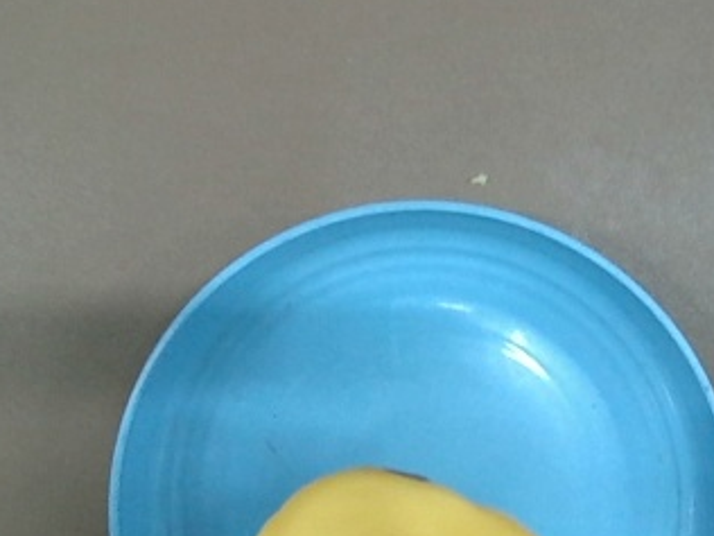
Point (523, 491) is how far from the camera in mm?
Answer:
280
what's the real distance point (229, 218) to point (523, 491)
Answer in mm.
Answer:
135
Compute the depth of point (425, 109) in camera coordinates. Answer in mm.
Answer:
296
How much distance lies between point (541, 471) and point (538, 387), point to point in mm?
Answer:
28
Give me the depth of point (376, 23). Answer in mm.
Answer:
300
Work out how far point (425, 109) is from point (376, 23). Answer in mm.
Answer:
34
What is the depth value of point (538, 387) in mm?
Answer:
280
